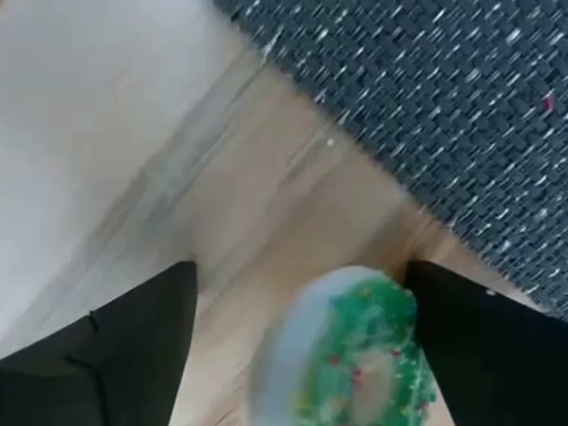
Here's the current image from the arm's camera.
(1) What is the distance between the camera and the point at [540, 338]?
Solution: Approximately 6.8 cm
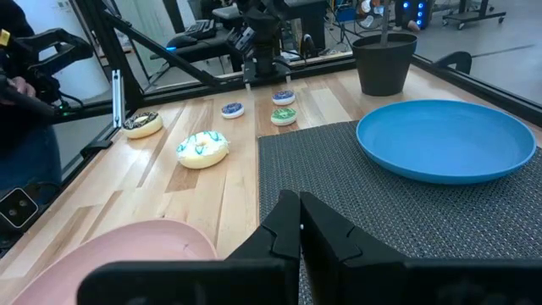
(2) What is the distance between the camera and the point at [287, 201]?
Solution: Approximately 9.6 cm
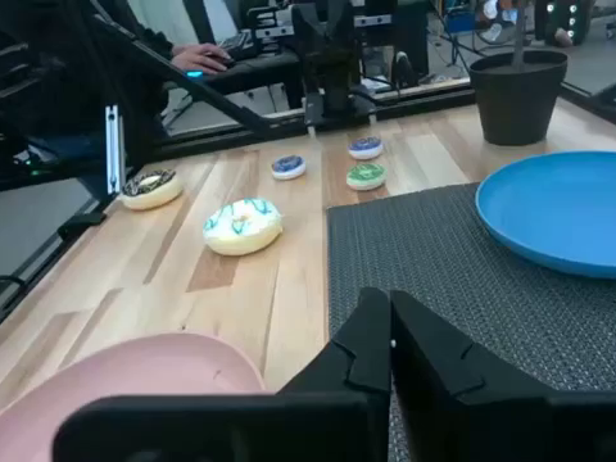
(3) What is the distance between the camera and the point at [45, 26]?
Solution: Approximately 70.7 cm
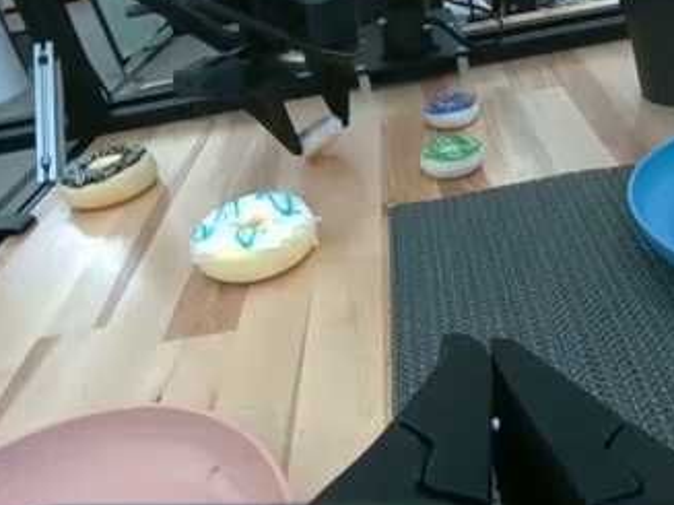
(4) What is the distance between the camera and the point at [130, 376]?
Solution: Approximately 39.0 cm
